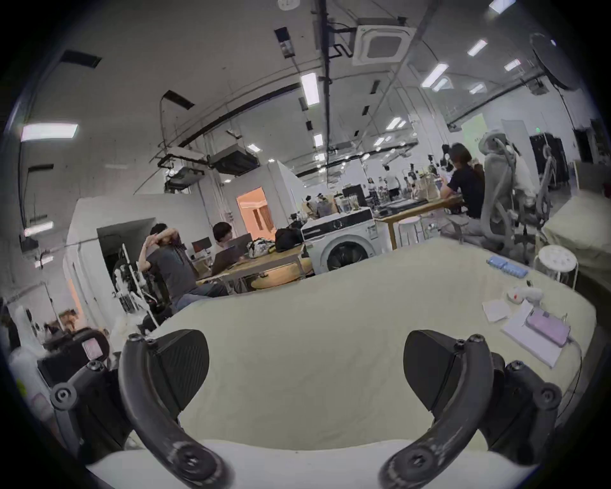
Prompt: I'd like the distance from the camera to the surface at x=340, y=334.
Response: The camera is 524 millimeters from the surface at x=340, y=334.

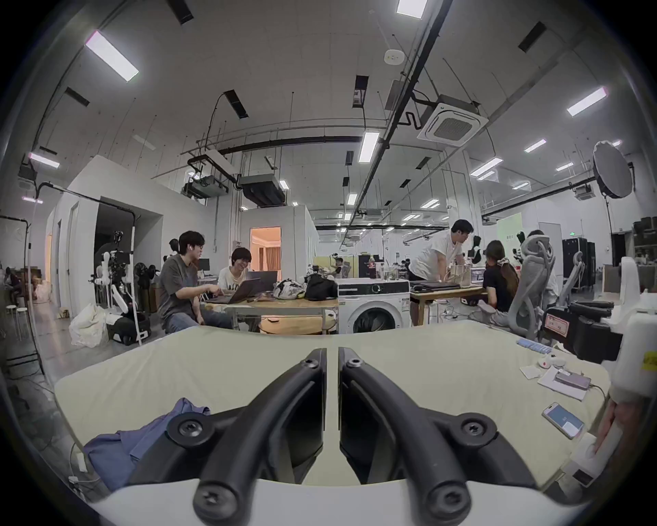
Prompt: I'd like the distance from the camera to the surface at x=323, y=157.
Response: The camera is 6725 millimeters from the surface at x=323, y=157.

